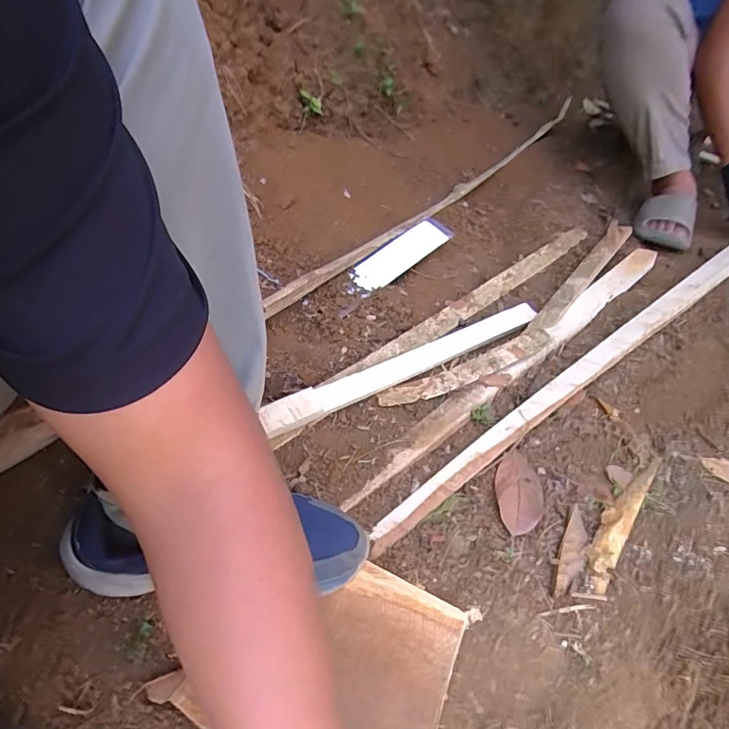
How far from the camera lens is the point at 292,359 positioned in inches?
28.01

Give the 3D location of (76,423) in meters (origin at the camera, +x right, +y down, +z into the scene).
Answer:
(-0.128, 0.026, 0.198)

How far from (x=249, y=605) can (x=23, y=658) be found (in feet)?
1.093

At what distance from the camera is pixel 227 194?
11.81 inches

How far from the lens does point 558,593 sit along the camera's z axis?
49.3 cm

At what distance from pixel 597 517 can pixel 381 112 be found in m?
1.034

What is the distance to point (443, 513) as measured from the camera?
21.38 inches

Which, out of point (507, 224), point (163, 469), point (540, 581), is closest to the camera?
point (163, 469)

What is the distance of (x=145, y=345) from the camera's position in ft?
0.632

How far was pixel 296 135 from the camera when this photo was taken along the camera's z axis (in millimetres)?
966

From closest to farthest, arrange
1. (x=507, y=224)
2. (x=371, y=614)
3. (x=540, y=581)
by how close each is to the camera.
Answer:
(x=371, y=614)
(x=540, y=581)
(x=507, y=224)

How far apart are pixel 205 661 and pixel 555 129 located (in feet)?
4.965

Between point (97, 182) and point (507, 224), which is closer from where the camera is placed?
point (97, 182)

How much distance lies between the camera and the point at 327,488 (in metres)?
0.577

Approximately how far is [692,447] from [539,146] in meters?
0.978

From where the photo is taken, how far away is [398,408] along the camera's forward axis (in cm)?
67.8

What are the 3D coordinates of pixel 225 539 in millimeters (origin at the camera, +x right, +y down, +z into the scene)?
(-69, 86, 223)

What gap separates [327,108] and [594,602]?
1.028 m

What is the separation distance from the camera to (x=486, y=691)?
42.6 centimetres

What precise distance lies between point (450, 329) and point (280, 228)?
0.371 m

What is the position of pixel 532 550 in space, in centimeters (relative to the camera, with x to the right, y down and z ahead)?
(19.4, 21.5, 53.3)

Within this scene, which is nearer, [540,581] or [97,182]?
[97,182]

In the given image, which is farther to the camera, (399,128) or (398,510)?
(399,128)
